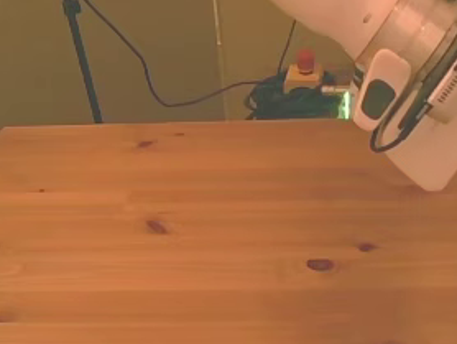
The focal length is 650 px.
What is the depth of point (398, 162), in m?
0.553
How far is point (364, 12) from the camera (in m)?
0.514
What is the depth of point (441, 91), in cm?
54.5
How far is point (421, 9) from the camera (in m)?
0.510
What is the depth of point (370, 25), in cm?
51.5
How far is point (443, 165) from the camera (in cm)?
55.4
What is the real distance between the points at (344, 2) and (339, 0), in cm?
0.4
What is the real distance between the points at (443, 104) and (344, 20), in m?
0.110
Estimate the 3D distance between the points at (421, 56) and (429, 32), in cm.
2.0
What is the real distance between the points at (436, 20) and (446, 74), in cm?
5.0
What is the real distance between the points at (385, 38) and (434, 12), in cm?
4.3
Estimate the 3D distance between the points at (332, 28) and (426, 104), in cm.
10.2
